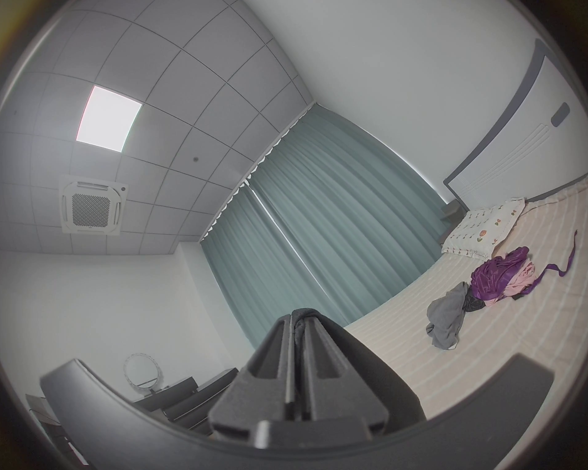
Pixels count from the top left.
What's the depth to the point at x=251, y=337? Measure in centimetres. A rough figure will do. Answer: The depth is 231 cm.
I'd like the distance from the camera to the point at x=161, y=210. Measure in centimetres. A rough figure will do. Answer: 191 cm or so.
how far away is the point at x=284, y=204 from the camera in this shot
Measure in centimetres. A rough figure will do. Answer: 213 cm from the camera.
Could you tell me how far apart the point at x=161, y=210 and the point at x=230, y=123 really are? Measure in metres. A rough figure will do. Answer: I get 1.55 m.
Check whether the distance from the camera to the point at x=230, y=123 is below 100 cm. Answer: No.
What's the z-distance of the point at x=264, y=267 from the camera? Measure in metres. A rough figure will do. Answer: 2.22 m from the camera.
